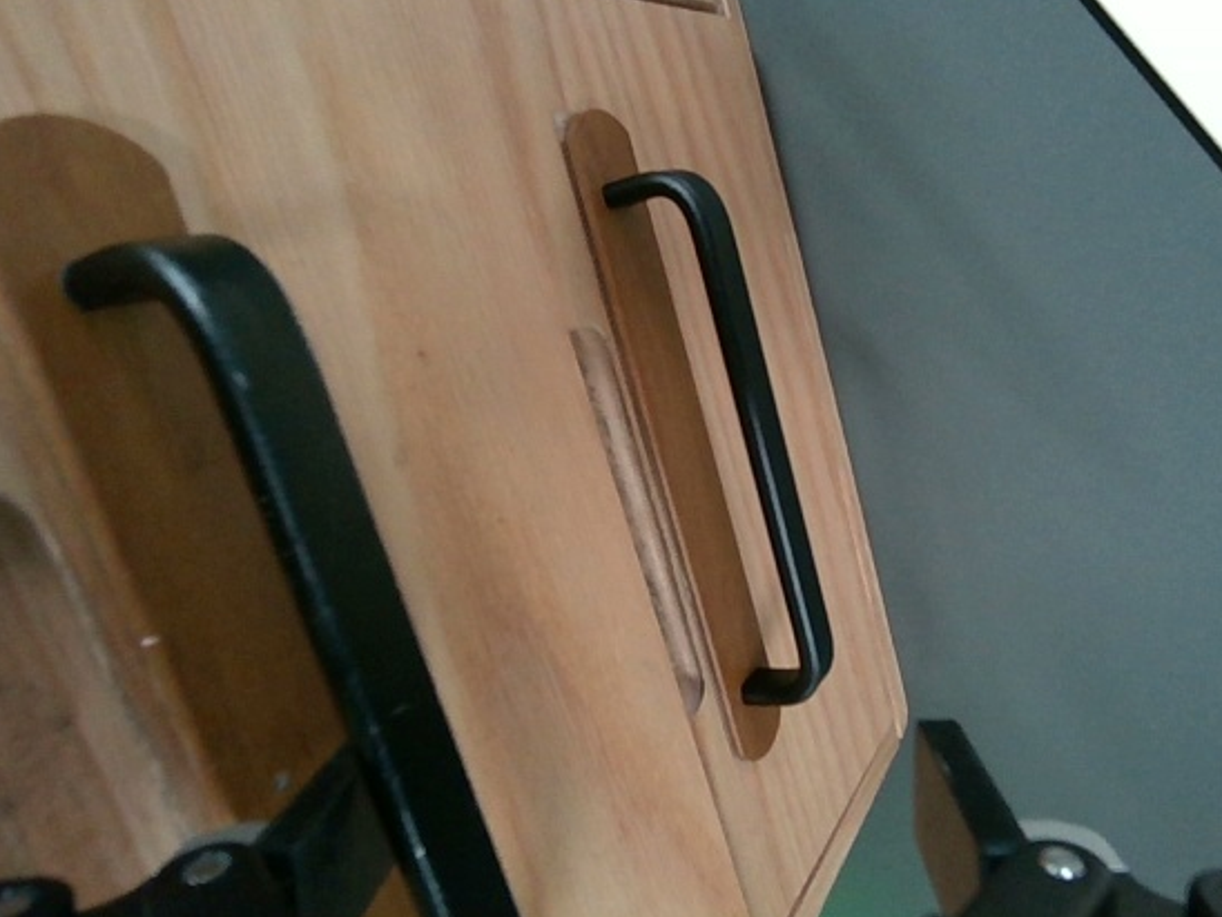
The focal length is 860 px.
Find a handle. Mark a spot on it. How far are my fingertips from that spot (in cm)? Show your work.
Where the fingertips would meet: pixel (652, 735), depth ≈ 15.5 cm
Handle: pixel (217, 288), depth ≈ 11.2 cm
Ahead = object depth - fingertip depth = 11.2 - 15.5 = -4.3 cm
Right of the fingertips ≈ -5.4 cm
Down from the fingertips ≈ -7.3 cm
Straight-line distance = √(ahead² + right² + down²) = √((-4.3)² + (-5.4)² + (-7.3)²) = 10.0 cm
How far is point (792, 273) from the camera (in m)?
0.355
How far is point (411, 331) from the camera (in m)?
0.180
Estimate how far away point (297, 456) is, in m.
0.114
